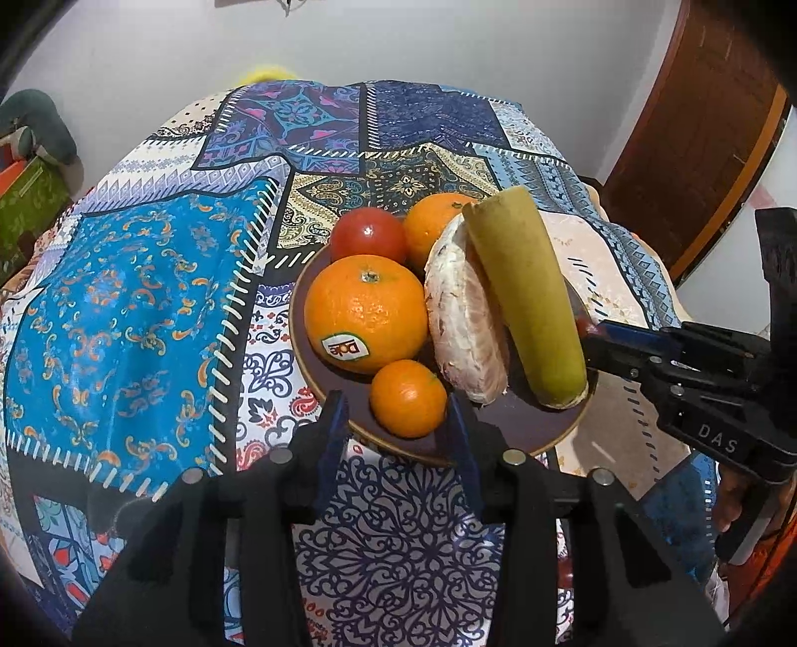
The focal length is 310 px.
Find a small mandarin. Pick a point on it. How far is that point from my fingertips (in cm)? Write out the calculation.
Where the fingertips would meet: at (399, 400), depth ≈ 13.1 cm
Small mandarin: at (407, 398), depth ≈ 11.9 cm
Ahead = object depth − fingertip depth = 11.9 − 13.1 = -1.2 cm
Right of the fingertips ≈ 0.3 cm
Down from the fingertips ≈ -0.4 cm
Straight-line distance = √(ahead² + right² + down²) = √((-1.2)² + 0.3² + (-0.4)²) = 1.3 cm
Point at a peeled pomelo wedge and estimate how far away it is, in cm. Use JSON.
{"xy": [466, 329], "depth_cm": 12.8}
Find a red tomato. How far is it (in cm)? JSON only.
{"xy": [367, 235], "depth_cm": 16.7}
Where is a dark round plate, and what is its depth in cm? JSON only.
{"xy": [523, 423], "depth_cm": 14.0}
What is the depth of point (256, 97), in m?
0.299
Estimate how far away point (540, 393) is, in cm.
14.1
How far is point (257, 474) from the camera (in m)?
0.069
